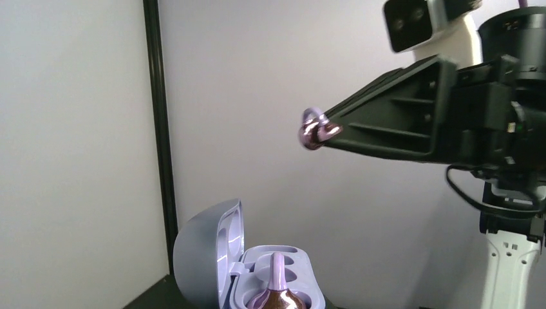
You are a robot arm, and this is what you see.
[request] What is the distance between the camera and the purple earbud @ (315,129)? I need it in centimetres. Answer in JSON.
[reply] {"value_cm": 15.9}
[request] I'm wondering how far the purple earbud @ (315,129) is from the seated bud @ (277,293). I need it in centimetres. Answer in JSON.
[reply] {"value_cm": 9.7}
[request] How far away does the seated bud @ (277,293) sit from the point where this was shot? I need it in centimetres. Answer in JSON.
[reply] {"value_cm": 8.3}
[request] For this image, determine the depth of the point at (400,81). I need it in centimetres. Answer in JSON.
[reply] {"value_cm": 17.3}
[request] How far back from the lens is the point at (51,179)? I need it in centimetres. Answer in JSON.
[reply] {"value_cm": 57.9}
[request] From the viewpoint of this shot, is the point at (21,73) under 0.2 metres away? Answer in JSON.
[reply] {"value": false}
